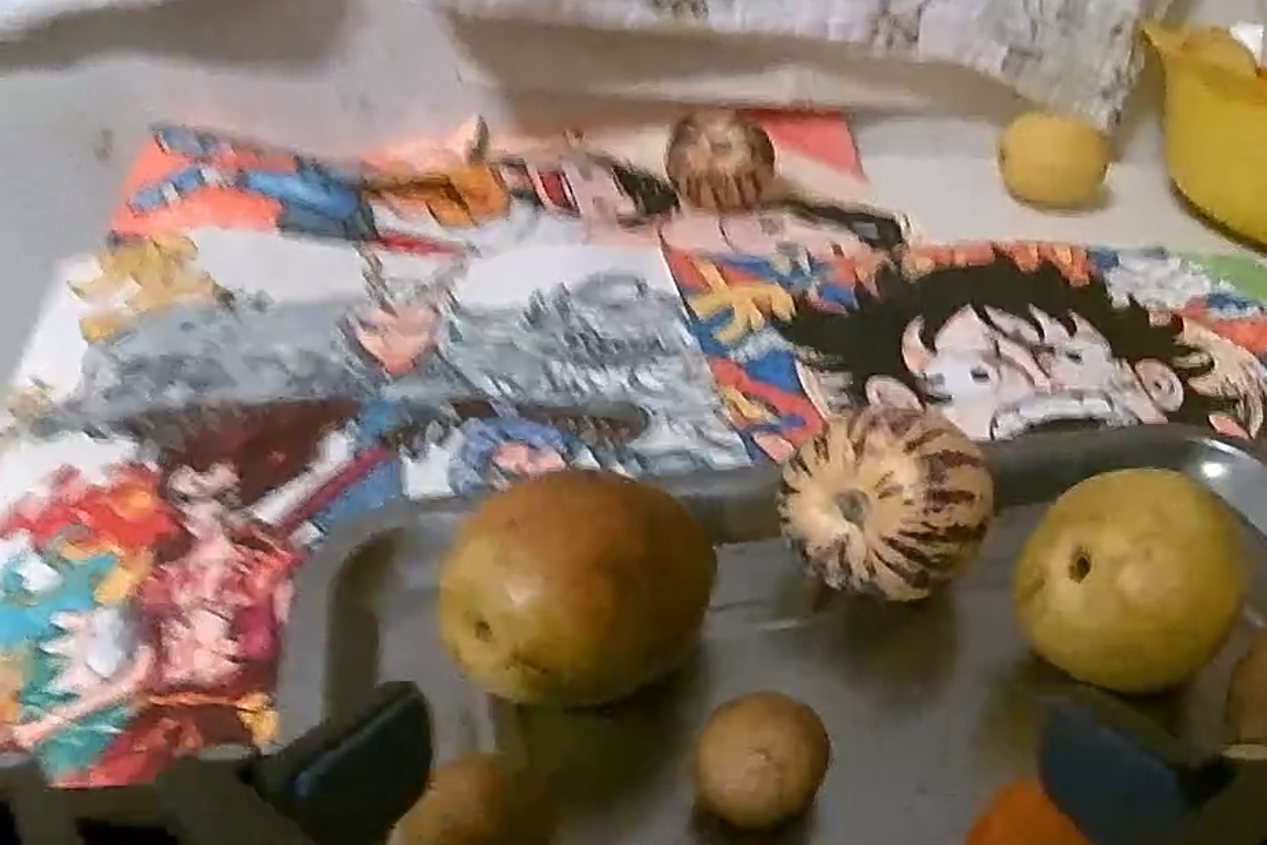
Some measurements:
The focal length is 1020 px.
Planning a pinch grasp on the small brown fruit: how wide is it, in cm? 2.6 centimetres
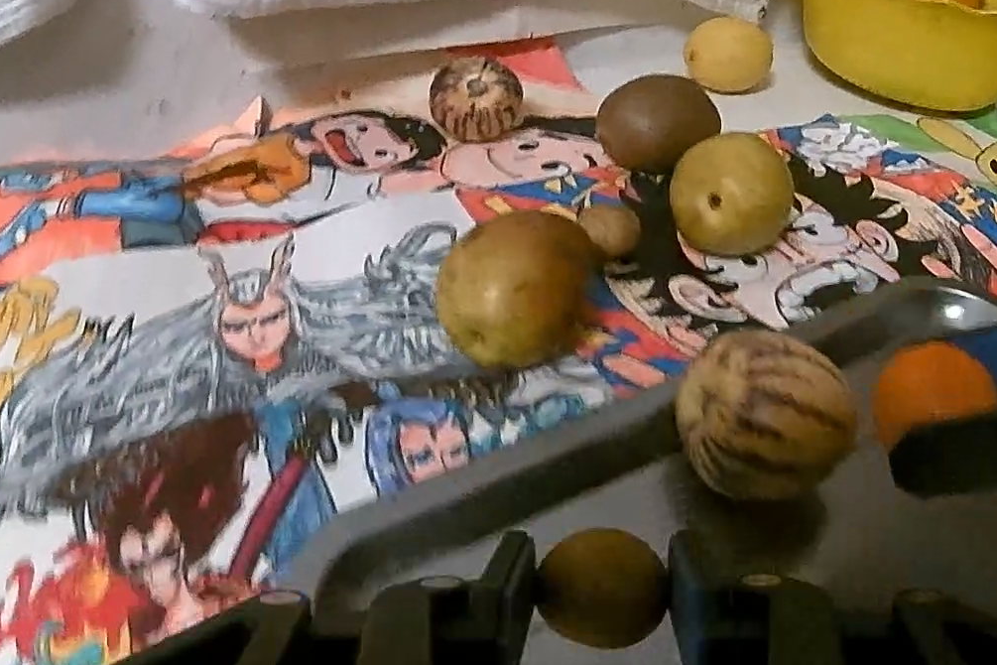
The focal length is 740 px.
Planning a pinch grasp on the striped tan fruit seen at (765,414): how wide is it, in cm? 5.1 centimetres
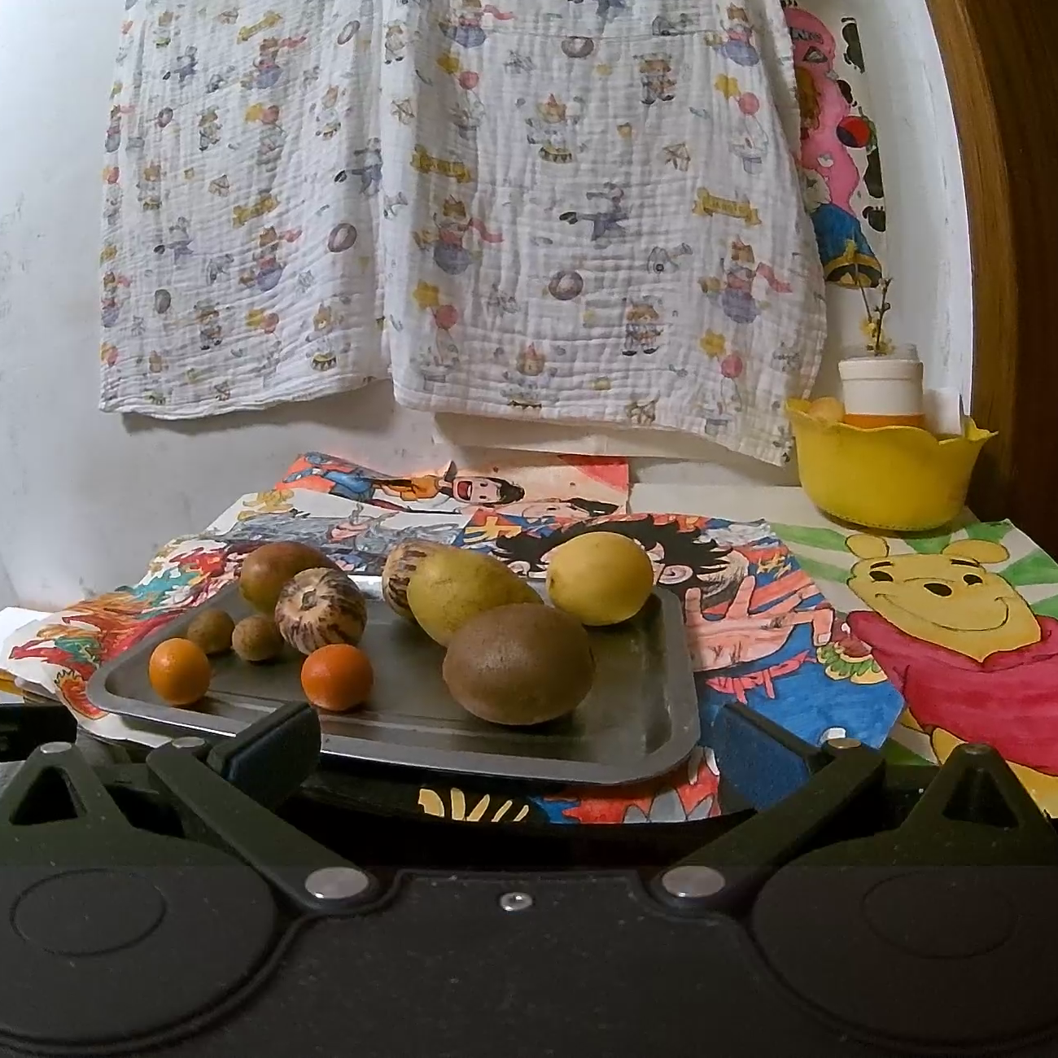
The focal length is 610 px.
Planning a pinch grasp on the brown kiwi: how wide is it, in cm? 6.5 centimetres
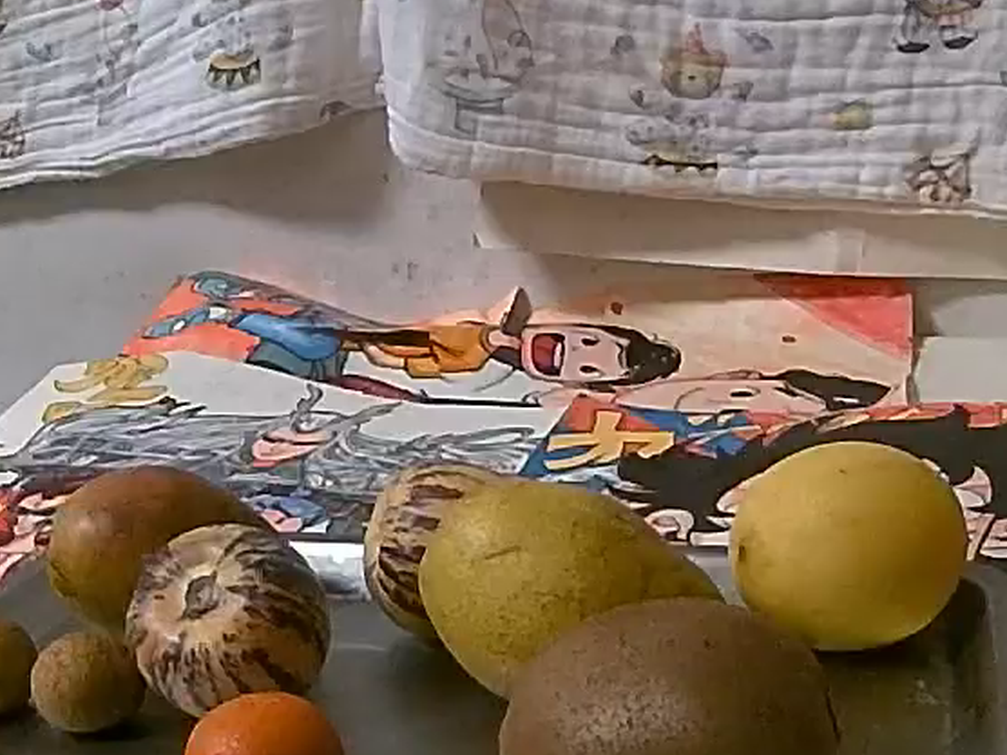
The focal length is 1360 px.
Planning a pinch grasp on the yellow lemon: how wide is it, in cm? 6.1 centimetres
